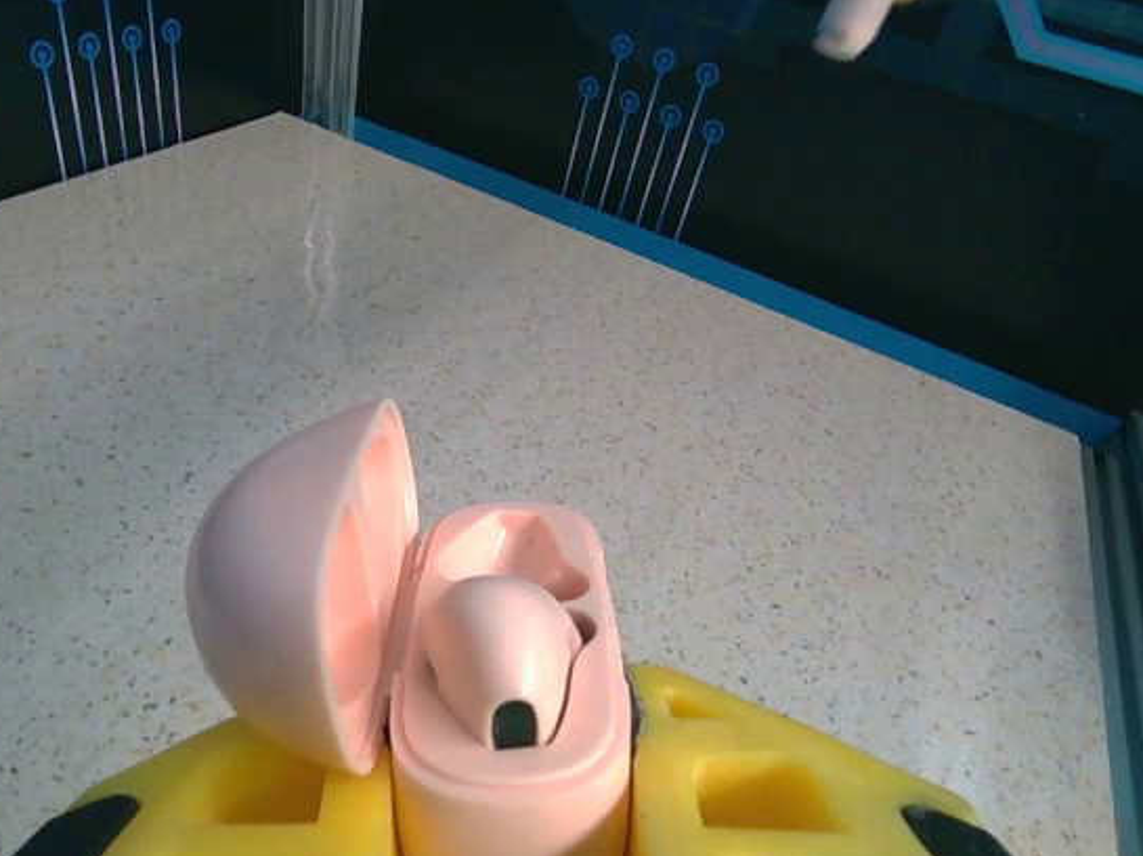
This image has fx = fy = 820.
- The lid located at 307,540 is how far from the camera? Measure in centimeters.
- Somewhere near 6.3 centimeters.
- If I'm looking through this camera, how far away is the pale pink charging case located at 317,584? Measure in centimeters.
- About 5.9 centimeters from the camera.
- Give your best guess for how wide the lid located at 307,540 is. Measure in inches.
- 0.8 inches wide.
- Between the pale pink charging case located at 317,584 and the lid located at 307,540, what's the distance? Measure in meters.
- It comes to 0.005 meters.
